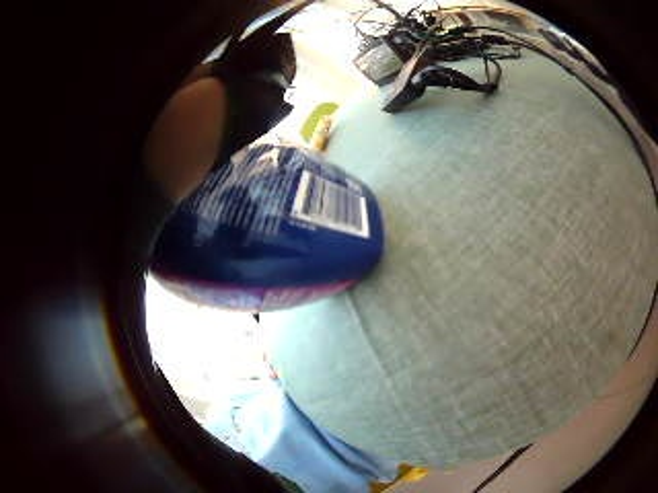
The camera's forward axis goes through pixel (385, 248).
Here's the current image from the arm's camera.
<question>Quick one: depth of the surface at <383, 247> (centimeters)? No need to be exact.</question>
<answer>From the viewpoint of this photo, the surface at <383, 247> is 10 centimeters away.</answer>
